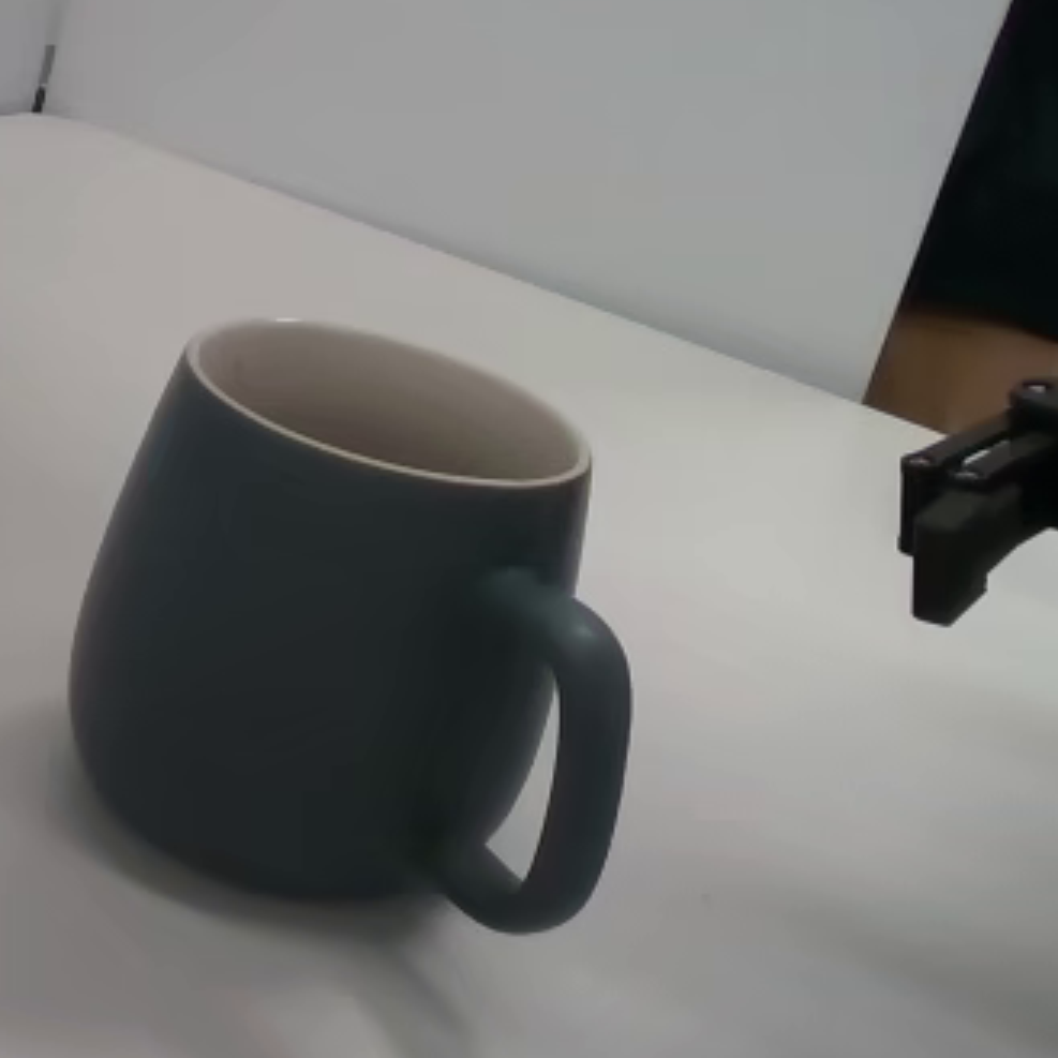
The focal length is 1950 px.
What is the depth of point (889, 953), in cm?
40.9
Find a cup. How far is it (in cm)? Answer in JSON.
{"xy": [329, 606], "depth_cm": 34.2}
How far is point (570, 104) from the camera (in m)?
0.845
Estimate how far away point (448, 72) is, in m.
0.858
